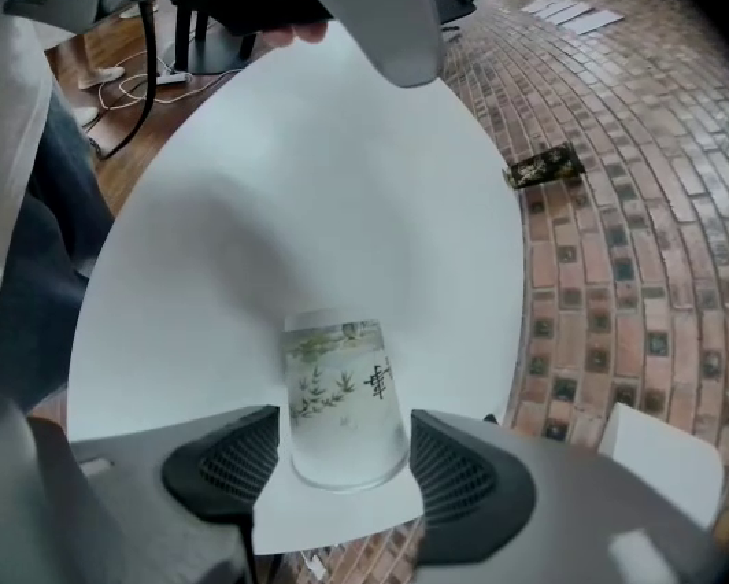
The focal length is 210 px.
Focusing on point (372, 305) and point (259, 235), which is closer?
point (259, 235)

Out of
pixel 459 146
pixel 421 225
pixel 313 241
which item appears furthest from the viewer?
pixel 459 146

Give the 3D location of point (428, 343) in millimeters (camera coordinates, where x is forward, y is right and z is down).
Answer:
(210, 67, 53)

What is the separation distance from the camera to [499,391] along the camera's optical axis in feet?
1.075

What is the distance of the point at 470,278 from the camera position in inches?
10.75

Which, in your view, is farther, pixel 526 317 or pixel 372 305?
pixel 526 317

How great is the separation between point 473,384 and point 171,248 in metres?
0.359

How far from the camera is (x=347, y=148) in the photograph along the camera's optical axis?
0.169m

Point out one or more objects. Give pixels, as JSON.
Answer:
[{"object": "clear glass cup", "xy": [340, 405]}]

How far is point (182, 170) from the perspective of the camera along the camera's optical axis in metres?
0.092

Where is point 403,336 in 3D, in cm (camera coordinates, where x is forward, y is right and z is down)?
(18.9, 3.7, 4.1)

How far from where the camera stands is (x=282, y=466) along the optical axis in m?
0.111

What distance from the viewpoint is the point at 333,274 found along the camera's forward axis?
0.494 ft

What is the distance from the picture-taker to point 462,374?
25.0 cm

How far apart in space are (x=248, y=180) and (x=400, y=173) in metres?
0.155

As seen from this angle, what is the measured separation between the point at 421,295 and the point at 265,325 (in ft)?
0.493

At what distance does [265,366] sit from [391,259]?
135 mm

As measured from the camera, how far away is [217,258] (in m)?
0.105
